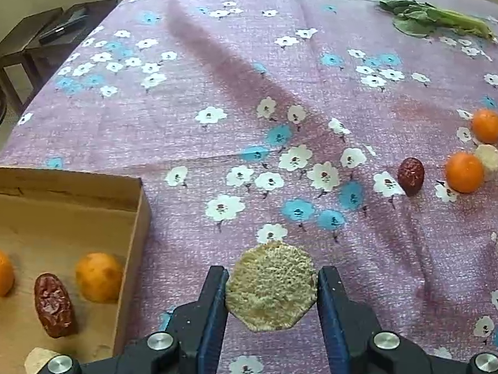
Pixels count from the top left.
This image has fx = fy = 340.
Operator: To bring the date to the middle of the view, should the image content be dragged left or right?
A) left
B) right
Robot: B)
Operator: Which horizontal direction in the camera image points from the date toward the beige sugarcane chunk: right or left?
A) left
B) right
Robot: B)
